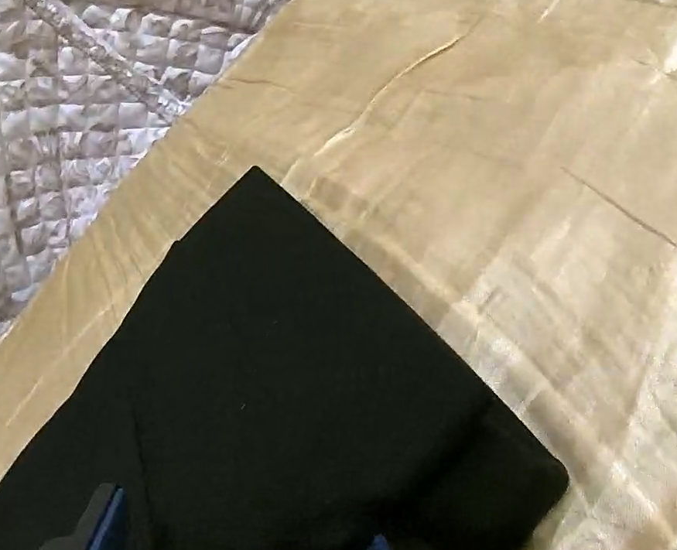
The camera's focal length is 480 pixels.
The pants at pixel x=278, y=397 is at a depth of 13.3 cm.
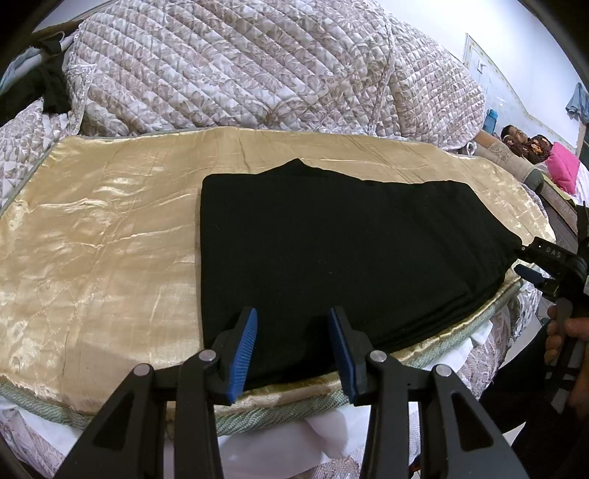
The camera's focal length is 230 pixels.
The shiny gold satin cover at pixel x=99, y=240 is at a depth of 16.0 cm.
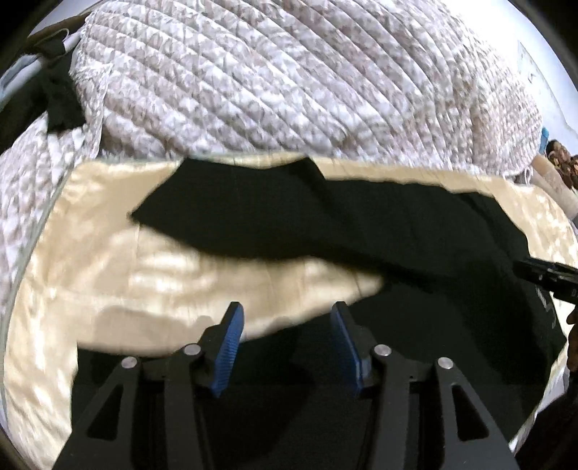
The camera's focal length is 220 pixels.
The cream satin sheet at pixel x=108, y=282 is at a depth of 16.6 cm.
